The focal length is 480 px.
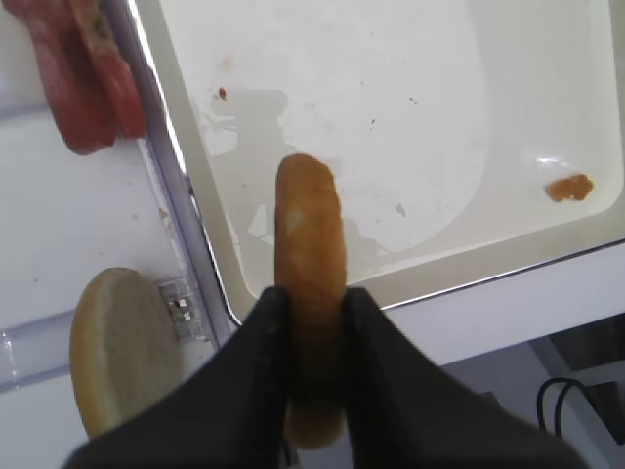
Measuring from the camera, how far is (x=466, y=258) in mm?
281

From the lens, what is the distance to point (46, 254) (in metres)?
0.256

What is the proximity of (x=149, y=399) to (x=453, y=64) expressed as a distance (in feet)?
0.729

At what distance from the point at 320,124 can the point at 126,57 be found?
10.0cm

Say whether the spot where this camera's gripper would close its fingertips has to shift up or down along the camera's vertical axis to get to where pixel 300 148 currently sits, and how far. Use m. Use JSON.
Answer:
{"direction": "up", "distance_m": 0.062}

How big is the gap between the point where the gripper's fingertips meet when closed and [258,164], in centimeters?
15.0

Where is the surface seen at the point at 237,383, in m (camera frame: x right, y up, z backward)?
(-0.012, -0.027, -0.074)

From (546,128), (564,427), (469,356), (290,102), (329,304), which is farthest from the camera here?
(564,427)

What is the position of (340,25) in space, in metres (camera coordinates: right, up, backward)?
(0.014, 0.095, -0.247)

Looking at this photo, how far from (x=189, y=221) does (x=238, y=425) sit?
211 mm

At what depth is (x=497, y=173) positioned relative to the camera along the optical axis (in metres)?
0.276

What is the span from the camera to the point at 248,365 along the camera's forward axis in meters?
0.080

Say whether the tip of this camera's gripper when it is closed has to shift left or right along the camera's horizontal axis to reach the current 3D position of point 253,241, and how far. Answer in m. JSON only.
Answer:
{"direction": "left", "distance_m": 0.035}

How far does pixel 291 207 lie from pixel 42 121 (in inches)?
7.38

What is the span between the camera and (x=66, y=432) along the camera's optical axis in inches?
11.03

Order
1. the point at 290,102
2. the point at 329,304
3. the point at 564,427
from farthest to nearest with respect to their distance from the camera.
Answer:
the point at 564,427
the point at 290,102
the point at 329,304

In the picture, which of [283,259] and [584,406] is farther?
[584,406]

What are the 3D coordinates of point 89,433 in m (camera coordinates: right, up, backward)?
(-0.082, -0.081, -0.177)

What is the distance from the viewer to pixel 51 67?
0.185 m

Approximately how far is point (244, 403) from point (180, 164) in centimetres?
17.9

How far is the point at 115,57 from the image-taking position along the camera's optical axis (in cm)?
18.6

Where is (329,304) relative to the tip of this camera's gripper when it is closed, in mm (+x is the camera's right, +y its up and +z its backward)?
(3, 7, 13)

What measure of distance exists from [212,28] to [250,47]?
0.020 meters

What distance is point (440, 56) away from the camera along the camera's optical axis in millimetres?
257

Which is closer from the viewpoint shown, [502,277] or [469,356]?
[502,277]

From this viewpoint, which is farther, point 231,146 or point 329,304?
point 231,146

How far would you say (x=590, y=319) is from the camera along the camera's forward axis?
0.311m
